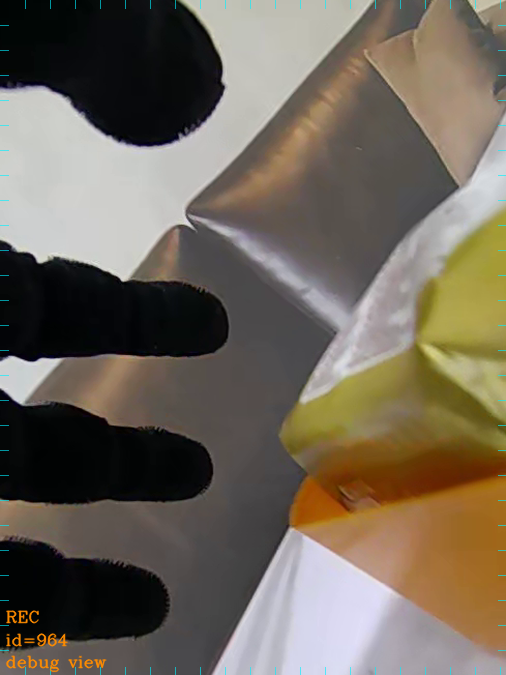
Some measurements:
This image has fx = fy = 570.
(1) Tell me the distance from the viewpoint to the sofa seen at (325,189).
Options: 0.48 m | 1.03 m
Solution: 0.48 m
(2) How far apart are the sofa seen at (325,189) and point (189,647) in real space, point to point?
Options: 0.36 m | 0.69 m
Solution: 0.36 m
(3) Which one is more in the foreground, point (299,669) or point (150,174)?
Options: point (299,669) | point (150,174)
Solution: point (299,669)
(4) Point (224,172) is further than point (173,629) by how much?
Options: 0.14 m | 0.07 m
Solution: 0.14 m
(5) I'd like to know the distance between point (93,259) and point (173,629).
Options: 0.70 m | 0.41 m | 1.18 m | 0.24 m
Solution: 0.24 m
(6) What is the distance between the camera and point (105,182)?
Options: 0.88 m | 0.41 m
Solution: 0.41 m
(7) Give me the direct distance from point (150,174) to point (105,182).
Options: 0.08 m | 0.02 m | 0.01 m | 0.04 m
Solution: 0.04 m
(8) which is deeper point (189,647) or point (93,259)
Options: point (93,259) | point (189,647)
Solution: point (93,259)
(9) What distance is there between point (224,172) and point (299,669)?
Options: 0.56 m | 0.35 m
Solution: 0.35 m
